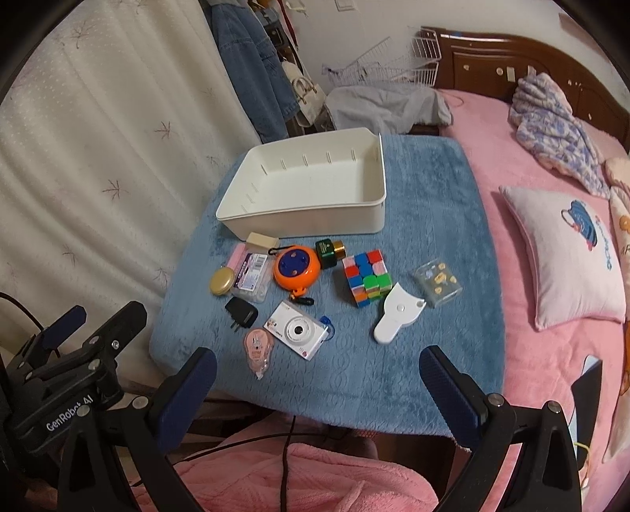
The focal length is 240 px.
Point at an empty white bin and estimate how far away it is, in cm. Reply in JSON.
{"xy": [310, 189], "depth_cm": 50.3}
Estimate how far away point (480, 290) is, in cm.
30.7
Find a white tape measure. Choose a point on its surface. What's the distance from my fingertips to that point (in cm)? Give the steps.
Where the fingertips would meet: at (320, 343), depth ≈ 12.9 cm
White tape measure: at (395, 314), depth ≈ 31.2 cm
Forward = object depth - fingertip depth = 31.2 - 12.9 = 18.3 cm
Right of the fingertips ≈ 10.1 cm
Down from the fingertips ≈ 1.4 cm
Straight-line distance = √(forward² + right² + down²) = √(18.3² + 10.1² + 1.4²) = 20.9 cm
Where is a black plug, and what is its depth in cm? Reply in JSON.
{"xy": [241, 312], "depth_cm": 38.2}
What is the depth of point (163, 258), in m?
0.498
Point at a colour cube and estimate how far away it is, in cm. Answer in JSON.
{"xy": [366, 277], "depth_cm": 31.0}
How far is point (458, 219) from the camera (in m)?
0.373
